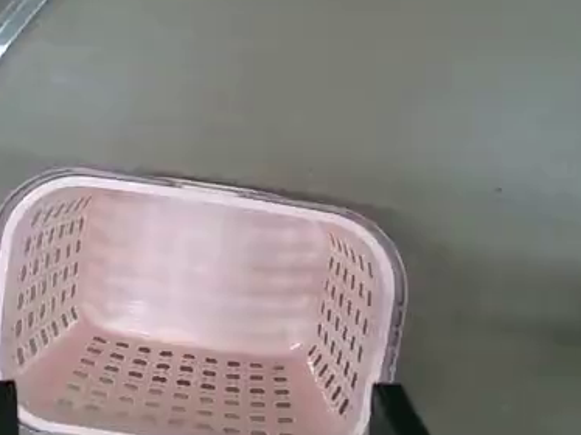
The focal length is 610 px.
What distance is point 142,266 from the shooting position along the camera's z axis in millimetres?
588

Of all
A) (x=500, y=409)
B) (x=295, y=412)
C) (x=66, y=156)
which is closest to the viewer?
(x=295, y=412)

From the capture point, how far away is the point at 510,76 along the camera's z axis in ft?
1.97

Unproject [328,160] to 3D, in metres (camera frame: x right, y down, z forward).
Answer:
(0.036, -0.056, 0.596)

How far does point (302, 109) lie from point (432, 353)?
0.28m

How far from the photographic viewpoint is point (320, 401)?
0.51 m

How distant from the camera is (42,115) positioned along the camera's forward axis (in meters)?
0.56

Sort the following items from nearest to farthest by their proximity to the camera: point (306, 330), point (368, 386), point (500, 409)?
point (368, 386) → point (306, 330) → point (500, 409)

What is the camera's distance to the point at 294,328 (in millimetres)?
611

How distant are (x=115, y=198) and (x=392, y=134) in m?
0.28

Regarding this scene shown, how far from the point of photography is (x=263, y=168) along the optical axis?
1.939ft

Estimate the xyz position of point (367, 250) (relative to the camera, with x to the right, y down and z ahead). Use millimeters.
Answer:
(55, 24, 446)

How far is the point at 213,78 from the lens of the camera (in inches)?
22.58

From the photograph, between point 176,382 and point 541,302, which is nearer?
point 176,382

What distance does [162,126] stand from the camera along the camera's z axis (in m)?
0.58

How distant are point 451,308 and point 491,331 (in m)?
0.05

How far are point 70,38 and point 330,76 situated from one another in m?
0.25

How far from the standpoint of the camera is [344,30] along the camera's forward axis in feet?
1.90

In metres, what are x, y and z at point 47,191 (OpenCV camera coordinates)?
(-0.169, -0.018, 0.405)

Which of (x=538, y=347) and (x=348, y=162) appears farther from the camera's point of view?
(x=538, y=347)

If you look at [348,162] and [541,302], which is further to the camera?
[541,302]

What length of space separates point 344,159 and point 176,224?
176mm

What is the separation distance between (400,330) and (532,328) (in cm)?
26.1
